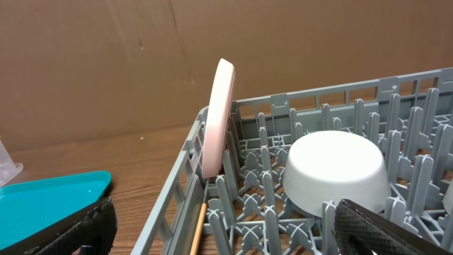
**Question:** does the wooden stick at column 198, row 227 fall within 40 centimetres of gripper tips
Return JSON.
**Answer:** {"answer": true}

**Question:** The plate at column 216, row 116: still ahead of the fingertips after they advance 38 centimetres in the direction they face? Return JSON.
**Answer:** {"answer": false}

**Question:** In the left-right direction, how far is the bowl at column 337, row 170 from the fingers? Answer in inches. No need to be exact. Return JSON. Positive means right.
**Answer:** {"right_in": 5}

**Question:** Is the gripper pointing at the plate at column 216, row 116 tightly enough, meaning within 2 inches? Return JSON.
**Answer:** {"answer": true}

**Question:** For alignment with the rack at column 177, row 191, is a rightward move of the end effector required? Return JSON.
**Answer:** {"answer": false}

